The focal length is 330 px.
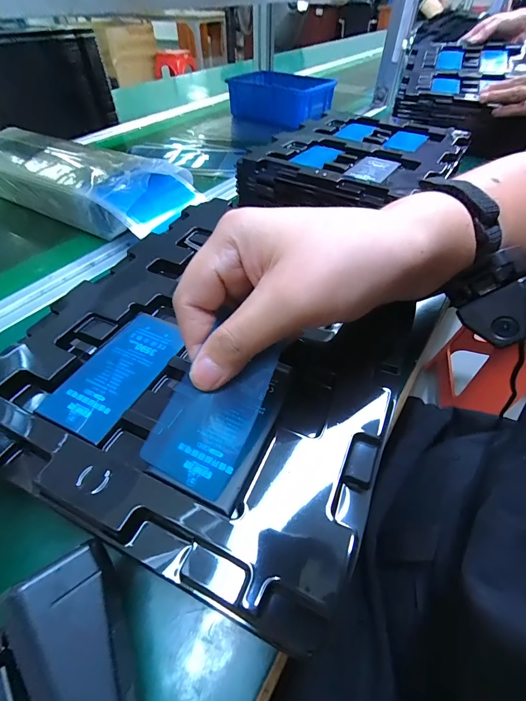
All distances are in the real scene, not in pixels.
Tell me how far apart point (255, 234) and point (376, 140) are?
43.0cm

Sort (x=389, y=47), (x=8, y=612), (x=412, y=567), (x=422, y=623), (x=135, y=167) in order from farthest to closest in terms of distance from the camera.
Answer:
(x=389, y=47), (x=135, y=167), (x=412, y=567), (x=422, y=623), (x=8, y=612)

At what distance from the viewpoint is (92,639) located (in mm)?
113

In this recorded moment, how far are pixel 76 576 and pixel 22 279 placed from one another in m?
0.335

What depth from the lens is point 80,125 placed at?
622mm

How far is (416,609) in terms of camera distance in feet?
0.811

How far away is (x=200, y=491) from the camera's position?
14.5 cm

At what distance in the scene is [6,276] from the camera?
0.341 metres

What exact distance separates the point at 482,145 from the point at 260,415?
64.7 centimetres

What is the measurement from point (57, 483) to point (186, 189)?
343 millimetres

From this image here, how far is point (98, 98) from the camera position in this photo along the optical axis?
619 millimetres

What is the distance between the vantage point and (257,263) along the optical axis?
5.53 inches

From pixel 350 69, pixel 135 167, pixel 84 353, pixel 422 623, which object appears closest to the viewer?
pixel 84 353

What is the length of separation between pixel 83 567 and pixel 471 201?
0.820 feet

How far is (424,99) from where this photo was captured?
0.528 m

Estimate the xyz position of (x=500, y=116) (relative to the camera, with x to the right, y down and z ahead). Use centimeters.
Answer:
(36.1, -35.6, 49.9)

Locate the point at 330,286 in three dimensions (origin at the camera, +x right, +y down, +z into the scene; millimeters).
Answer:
(27, -26, 132)

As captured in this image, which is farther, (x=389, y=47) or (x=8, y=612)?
(x=389, y=47)

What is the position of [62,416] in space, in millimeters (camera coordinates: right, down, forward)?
(-103, 34, 169)

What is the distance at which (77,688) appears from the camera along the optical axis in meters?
0.106

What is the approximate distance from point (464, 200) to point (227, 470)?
18.9 cm

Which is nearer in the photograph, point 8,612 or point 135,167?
point 8,612

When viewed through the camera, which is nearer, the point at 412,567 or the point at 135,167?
the point at 412,567
